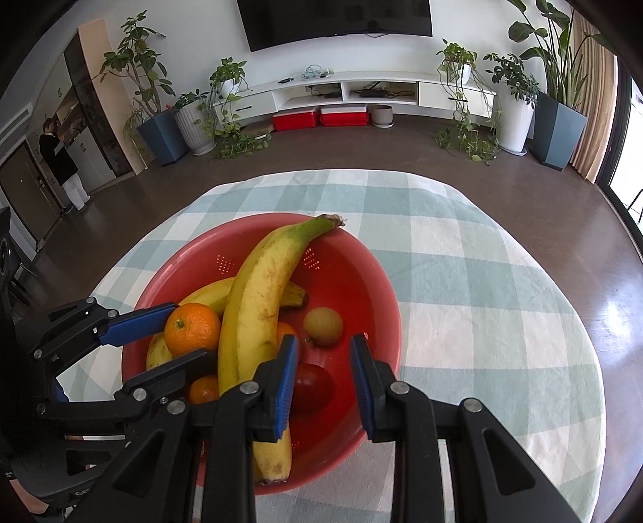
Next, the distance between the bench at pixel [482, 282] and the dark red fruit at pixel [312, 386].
That's roughly 16.5 cm.
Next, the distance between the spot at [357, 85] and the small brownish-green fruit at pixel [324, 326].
That's roughly 191.2 cm.
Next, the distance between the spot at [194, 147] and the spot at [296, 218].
That's roughly 217.6 cm.
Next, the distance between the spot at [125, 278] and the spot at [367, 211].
That's roughly 32.2 cm.
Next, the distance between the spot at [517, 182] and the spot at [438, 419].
That's roughly 159.7 cm.
